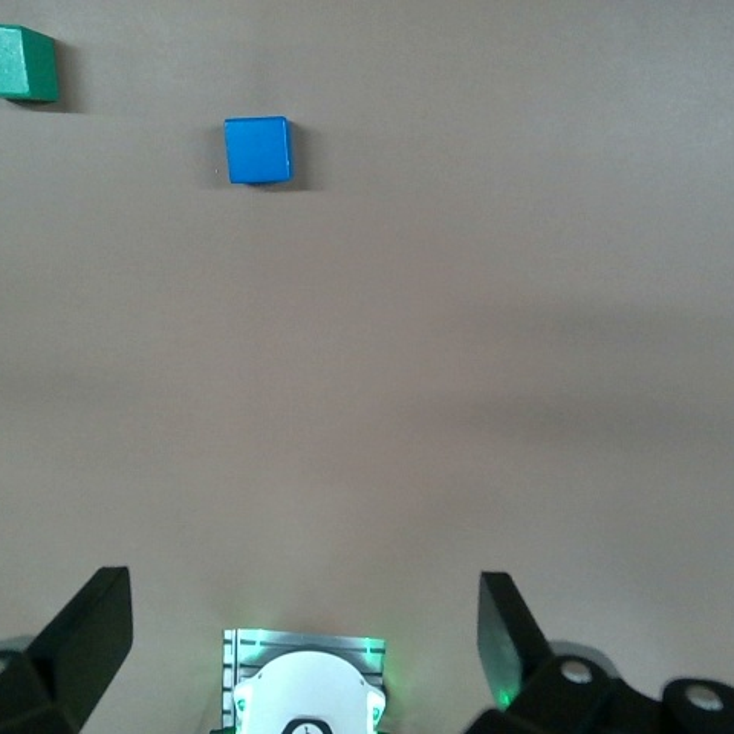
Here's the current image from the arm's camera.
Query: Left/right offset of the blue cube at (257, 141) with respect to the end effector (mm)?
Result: 61 mm to the left, more or less.
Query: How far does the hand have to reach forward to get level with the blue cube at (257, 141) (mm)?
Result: 336 mm or so.
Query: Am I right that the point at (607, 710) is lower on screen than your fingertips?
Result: Yes.
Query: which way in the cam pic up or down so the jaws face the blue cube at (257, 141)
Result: Move up in the image.
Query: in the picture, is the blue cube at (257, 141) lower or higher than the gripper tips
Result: In the picture, the blue cube at (257, 141) appears higher than the gripper tips.
